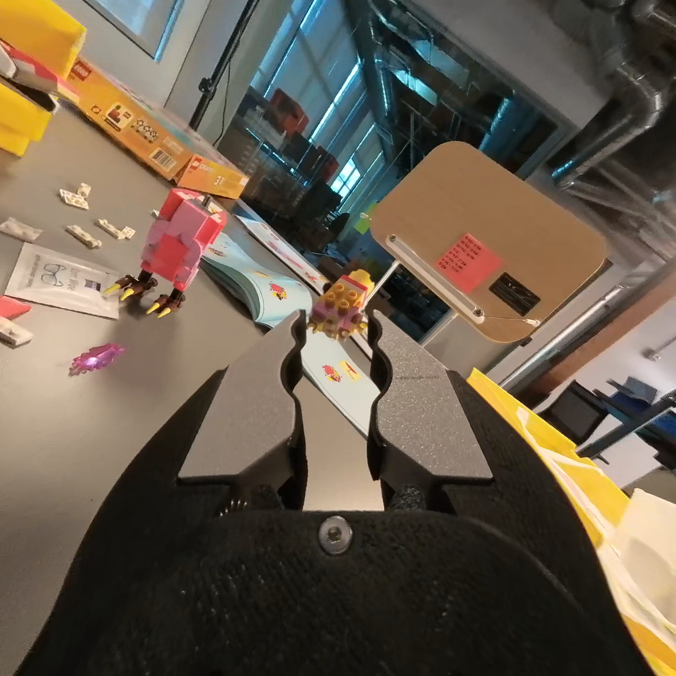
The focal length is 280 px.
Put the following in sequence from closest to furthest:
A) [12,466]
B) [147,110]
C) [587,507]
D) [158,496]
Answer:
[158,496] → [12,466] → [587,507] → [147,110]

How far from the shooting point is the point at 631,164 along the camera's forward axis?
2.60m

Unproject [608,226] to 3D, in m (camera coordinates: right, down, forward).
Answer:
(3.082, -1.273, 3.231)

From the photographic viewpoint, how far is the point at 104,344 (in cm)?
16.8

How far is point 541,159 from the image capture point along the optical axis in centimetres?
267.2

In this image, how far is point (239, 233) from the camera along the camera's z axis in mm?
507

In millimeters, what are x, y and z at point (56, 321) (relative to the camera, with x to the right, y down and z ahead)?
(-158, -9, 159)

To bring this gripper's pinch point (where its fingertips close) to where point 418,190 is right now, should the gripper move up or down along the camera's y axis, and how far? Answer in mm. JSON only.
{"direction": "up", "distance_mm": 254}

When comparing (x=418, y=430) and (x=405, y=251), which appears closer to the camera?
(x=418, y=430)

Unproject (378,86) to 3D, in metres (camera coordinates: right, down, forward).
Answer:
(0.683, -4.258, 4.807)

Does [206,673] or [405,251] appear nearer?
[206,673]

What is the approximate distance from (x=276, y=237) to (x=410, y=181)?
309mm

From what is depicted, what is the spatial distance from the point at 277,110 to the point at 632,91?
3.30 meters

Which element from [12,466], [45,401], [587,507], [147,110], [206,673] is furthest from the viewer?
[147,110]

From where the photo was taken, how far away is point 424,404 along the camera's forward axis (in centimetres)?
8.2

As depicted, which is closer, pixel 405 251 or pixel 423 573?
pixel 423 573

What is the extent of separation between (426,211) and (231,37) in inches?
32.11

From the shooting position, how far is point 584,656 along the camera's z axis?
3.8 centimetres

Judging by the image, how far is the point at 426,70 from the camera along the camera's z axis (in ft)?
11.63

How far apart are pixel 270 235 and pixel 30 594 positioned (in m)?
0.63

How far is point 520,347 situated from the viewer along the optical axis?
374.2cm

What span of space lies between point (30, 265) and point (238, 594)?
231 millimetres

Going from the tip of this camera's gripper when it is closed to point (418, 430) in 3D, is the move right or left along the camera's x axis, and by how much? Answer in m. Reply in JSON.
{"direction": "right", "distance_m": 0.021}

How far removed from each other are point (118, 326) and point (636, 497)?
20.99 inches

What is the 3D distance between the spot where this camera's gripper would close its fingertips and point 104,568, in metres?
0.12

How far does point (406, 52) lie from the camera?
11.444ft

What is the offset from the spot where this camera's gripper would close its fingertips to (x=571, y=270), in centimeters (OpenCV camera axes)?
(36.8, -9.2, 29.3)
